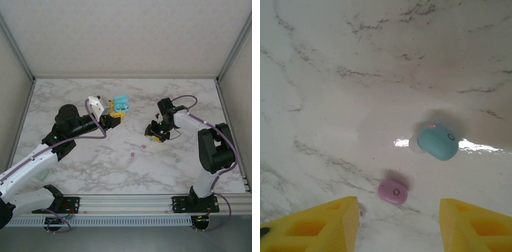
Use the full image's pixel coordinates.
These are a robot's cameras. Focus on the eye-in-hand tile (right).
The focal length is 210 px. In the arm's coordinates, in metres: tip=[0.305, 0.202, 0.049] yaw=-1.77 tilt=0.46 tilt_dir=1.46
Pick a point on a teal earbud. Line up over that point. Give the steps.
Teal earbud: pixel (438, 142)
Spot straight below the gripper: (429, 157)
Error right in the picture ≈ 0.007 m
Error up in the picture ≈ 0.020 m
Picture right, in the arm's axes = (cos(yaw), sin(yaw)) = (cos(-1.77), sin(-1.77)) = (-0.198, -0.980)
Picture up, in the arm's axes = (-sin(yaw), cos(yaw)) = (0.980, -0.198)
Move = error right × picture right + error up × picture up = 0.007 × (-0.198, -0.980) + 0.020 × (0.980, -0.198) = (0.018, -0.011) m
Target = tip + move = (0.305, 0.202) + (0.018, -0.011) = (0.323, 0.191) m
Distance to move = √(0.018² + (-0.011)²) = 0.021 m
Lined up before moving (within 0.02 m)? 0.021 ≥ 0.02, so no
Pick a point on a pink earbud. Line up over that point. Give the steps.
Pink earbud: pixel (392, 191)
Spot straight below the gripper: (429, 157)
Error right in the picture ≈ -0.020 m
Error up in the picture ≈ -0.028 m
Picture right, in the arm's axes = (cos(yaw), sin(yaw)) = (cos(-1.77), sin(-1.77)) = (-0.198, -0.980)
Picture up, in the arm's axes = (-sin(yaw), cos(yaw)) = (0.980, -0.198)
Move = error right × picture right + error up × picture up = -0.020 × (-0.198, -0.980) + (-0.028) × (0.980, -0.198) = (-0.023, 0.025) m
Target = tip + move = (0.305, 0.202) + (-0.023, 0.025) = (0.282, 0.227) m
Distance to move = √((-0.023)² + 0.025²) = 0.034 m
Lined up before moving (within 0.02 m)? 0.034 ≥ 0.02, so no
